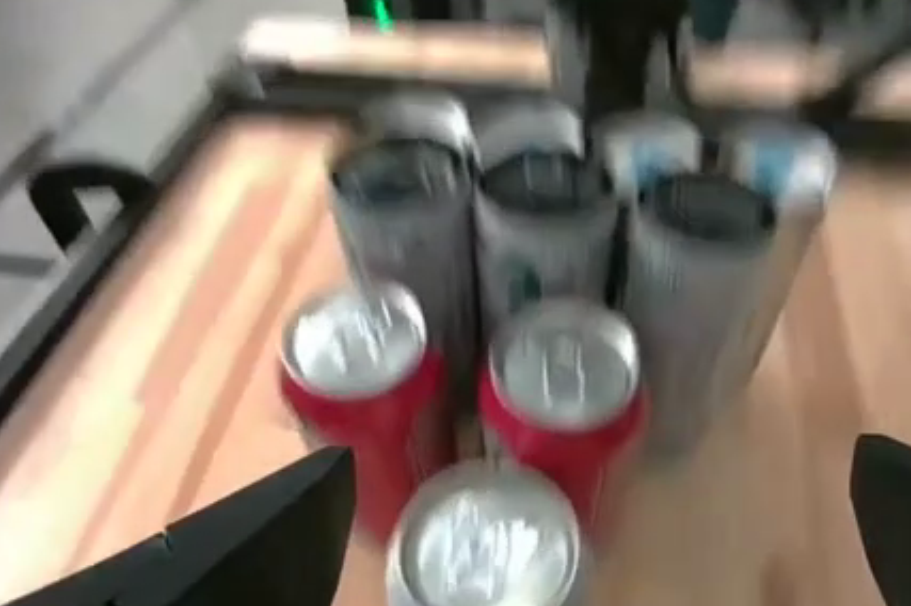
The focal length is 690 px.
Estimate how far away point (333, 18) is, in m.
2.770
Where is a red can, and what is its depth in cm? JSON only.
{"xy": [361, 372], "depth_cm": 25.0}
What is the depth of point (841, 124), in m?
0.630
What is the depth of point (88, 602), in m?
0.062
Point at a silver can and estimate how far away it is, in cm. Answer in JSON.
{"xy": [489, 566], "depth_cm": 20.6}
